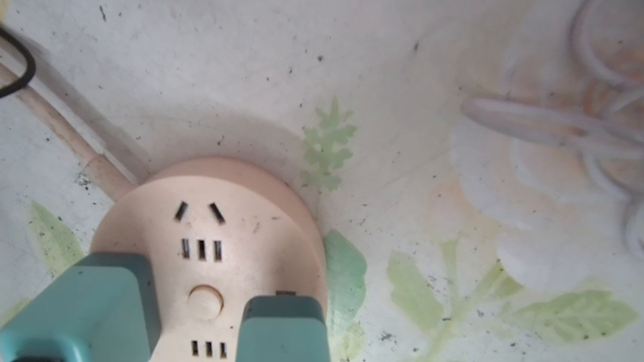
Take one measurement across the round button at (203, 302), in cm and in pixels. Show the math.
Real size ≈ 1.4 cm
Edges: (188, 297), (222, 308)
Size in pixels = √((222 - 188)² + (308 - 297)²) = 36 px
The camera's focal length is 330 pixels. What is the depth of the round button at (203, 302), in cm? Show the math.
Distance = focal length × real size / size in pixels = 330 × 1.4 / 36 = 12.8 cm
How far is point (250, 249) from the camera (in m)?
0.123
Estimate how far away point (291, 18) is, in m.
0.120
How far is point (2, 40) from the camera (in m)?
0.130
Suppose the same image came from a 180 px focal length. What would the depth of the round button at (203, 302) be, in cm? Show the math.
Distance = focal length × real size / size in pixels = 180 × 1.4 / 36 = 7.0 cm
